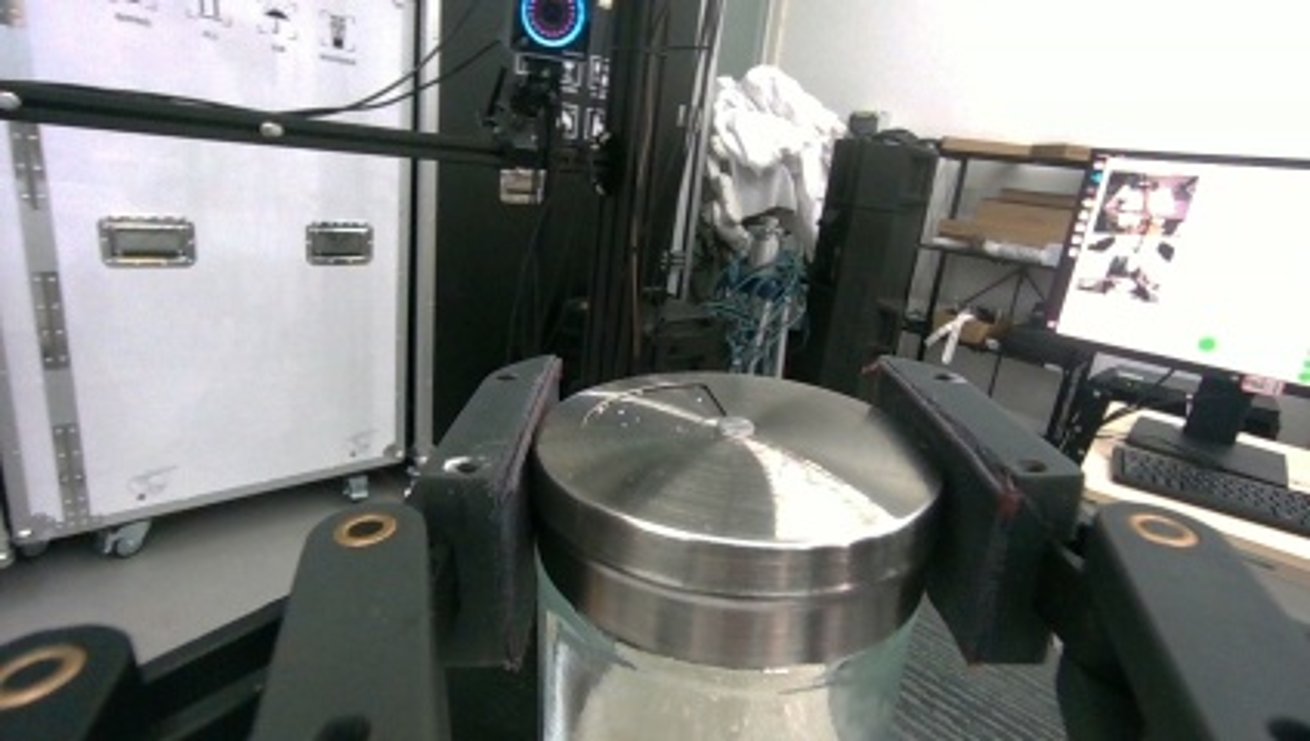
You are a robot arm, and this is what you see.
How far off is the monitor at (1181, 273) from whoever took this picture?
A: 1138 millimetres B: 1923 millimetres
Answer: A
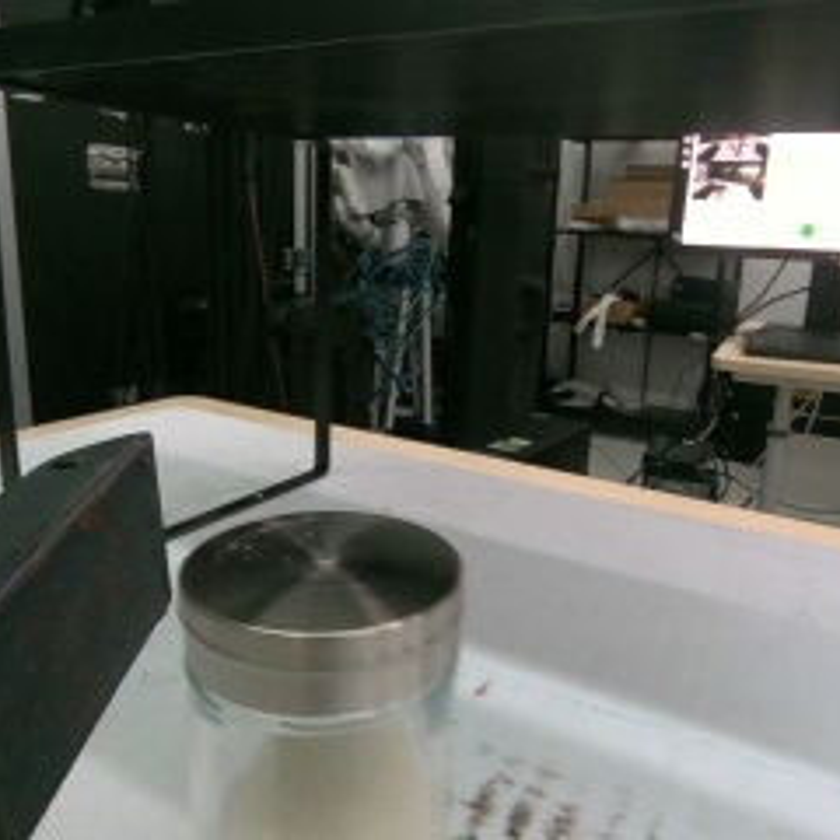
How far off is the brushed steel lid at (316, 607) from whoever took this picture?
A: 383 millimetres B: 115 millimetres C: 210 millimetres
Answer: B
